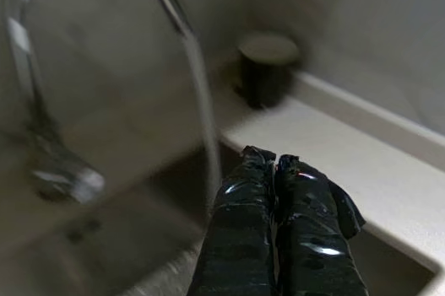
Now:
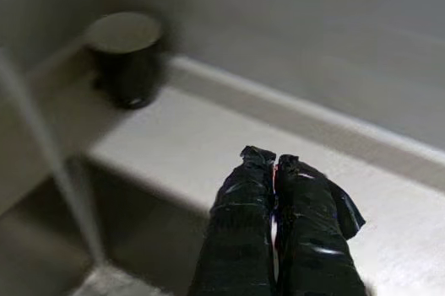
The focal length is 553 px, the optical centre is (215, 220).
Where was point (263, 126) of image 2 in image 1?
[367, 137]
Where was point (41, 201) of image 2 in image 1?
[177, 173]
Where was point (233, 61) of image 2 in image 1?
[353, 82]
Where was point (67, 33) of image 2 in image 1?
[221, 47]
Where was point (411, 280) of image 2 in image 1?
out of view
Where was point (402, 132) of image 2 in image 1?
out of view
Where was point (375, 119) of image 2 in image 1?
out of view
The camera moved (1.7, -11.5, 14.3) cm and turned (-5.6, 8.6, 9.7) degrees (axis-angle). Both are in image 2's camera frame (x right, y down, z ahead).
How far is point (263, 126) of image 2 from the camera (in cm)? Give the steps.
In image 1: (367, 137)
Lens distortion: small
With the camera's turn undone = (367, 137) rotated by (5.6, -8.6, -9.7) degrees = (263, 66)
Shift in y = 66 − 126 = -60 px
Pixels from centre = 66 − 220 = -154 px
Depth = (focal length × move down − pixels from centre × move ahead) / shift = (553 × (-11.5) − (-154) × 14.3) / (-60) = (-6359.5 − (-2202.2)) / (-60) = -4157.3 / (-60) = 69.3 cm
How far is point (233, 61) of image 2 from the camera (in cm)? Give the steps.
In image 1: (353, 82)
Lens distortion: small
With the camera's turn undone = (353, 82) rotated by (5.6, -8.6, -9.7) degrees = (241, 12)
Shift in y = 12 − 61 = -49 px
Pixels from centre = 12 − 220 = -208 px
Depth = (focal length × move down − pixels from centre × move ahead) / shift = (553 × (-11.5) − (-208) × 14.3) / (-49) = (-6359.5 − (-2974.4)) / (-49) = -3385.1 / (-49) = 69.1 cm
